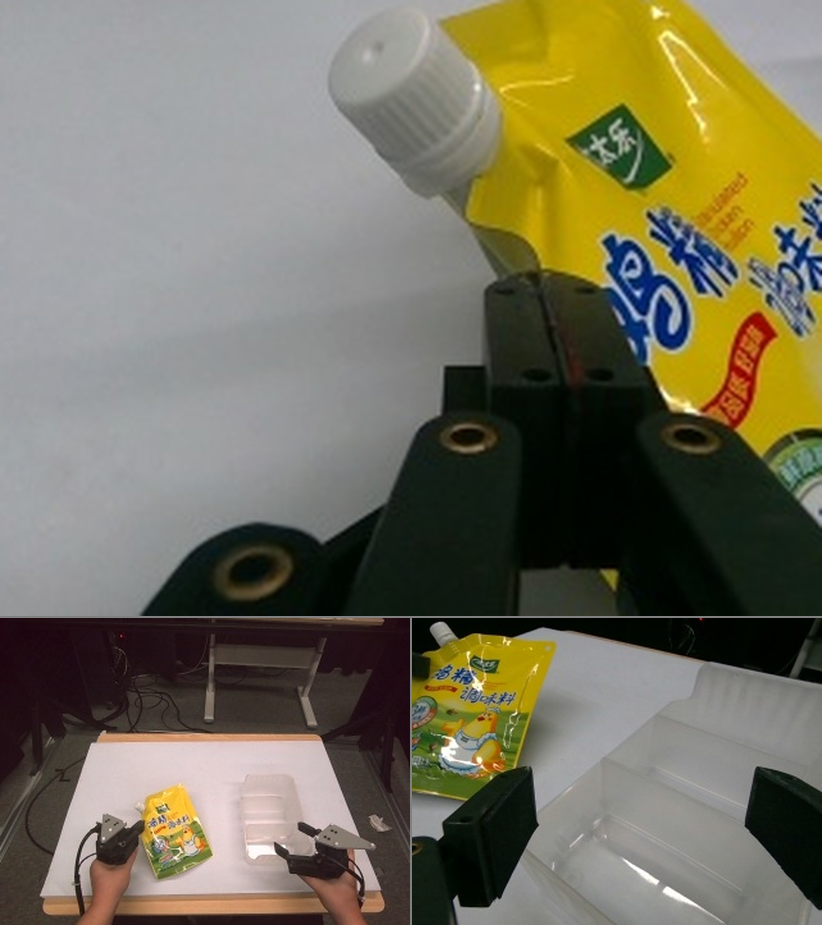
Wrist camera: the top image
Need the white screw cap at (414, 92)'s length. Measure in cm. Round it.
3
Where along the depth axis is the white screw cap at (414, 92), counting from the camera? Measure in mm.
108
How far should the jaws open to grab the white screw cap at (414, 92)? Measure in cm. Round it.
2
